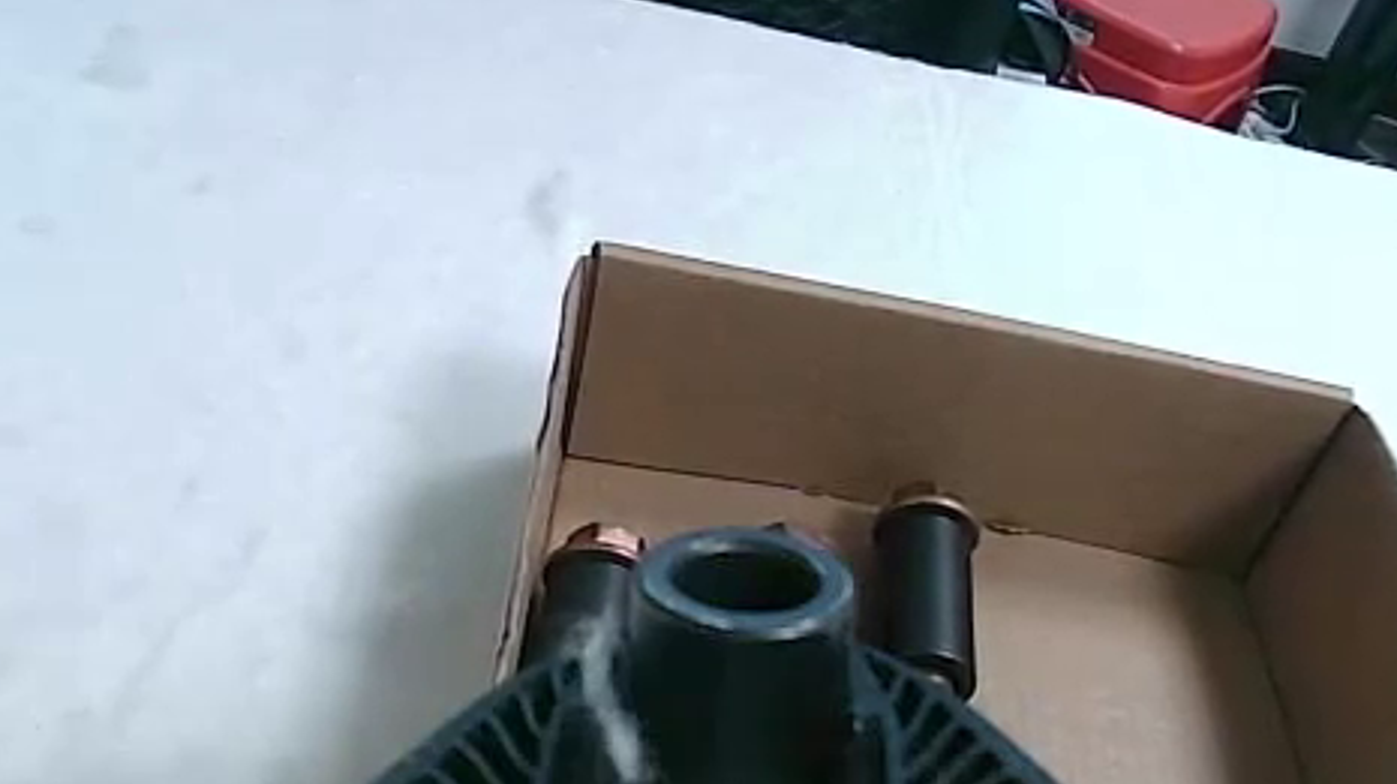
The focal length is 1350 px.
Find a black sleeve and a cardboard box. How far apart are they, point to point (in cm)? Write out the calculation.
Black sleeve: at (737, 635), depth ≈ 11.6 cm
Cardboard box: at (998, 413), depth ≈ 27.5 cm
Offset in the image plane ≈ 5.3 cm
Depth offset = 27.5 - 11.6 = 15.9 cm
Total distance = √(offset in the image plane² + depth offset²) = √(5.3² + 15.9²) = 16.8 cm
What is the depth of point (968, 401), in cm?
27.3
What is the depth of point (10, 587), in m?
0.231
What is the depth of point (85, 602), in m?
0.233
